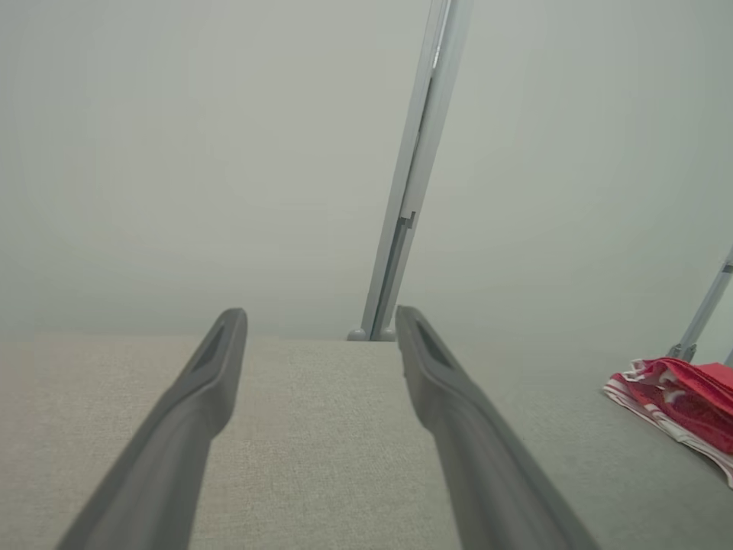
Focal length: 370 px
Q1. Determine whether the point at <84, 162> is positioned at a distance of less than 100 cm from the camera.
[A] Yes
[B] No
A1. [A]

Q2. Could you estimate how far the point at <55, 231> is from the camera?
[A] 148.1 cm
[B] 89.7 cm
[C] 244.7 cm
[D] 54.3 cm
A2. [D]

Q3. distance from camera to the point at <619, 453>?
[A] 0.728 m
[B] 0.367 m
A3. [B]

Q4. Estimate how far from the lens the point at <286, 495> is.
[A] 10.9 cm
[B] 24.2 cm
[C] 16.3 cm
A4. [B]

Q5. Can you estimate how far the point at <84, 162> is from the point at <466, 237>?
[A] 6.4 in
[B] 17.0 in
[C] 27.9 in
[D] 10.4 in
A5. [C]

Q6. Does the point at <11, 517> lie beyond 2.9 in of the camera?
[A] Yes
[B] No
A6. [A]

